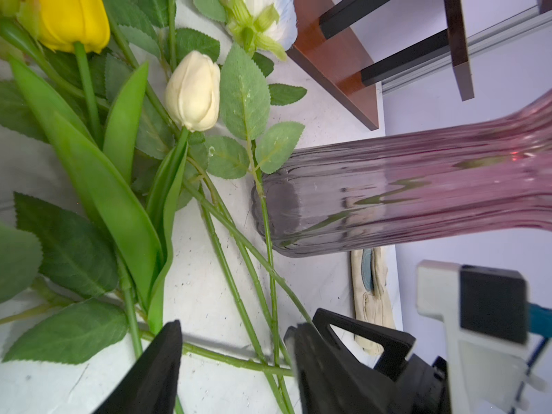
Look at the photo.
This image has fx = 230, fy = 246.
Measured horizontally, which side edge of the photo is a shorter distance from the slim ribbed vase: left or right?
right
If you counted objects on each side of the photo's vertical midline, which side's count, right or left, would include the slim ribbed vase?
right
